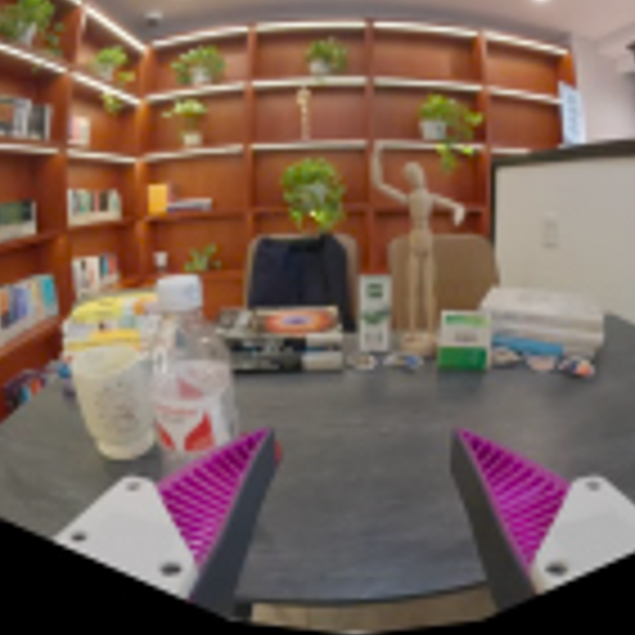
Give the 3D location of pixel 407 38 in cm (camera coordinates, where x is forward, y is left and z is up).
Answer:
(223.2, -60.1, 197.3)

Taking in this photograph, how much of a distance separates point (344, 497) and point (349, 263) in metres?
0.948

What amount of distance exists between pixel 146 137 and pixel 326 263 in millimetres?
2005

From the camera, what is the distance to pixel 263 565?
0.272 meters

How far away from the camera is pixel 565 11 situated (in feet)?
5.389

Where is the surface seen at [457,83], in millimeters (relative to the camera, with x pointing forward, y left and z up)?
(2181, -913, 1560)

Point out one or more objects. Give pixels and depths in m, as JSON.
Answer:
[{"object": "green packet", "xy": [461, 344], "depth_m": 0.589}, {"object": "white box", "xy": [547, 331], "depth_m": 0.591}, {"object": "plant", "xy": [312, 200], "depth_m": 2.358}, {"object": "pale jug-like container", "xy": [114, 403], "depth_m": 0.370}, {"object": "bottle", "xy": [191, 385], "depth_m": 0.247}, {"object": "grey table", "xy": [358, 452], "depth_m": 0.423}]

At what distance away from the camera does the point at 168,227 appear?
2679mm

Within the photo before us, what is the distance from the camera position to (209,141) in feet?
8.105

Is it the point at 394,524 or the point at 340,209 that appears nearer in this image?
the point at 394,524

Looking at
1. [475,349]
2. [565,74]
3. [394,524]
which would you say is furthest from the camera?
[565,74]

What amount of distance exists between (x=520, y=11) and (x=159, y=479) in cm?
309.9

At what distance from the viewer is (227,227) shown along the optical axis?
2.671m

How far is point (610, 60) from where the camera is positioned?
6.228 feet

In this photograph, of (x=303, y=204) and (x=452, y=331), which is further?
(x=303, y=204)

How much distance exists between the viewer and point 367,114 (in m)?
2.289

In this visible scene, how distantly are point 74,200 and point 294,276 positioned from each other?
1.516 m

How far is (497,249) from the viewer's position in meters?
1.476
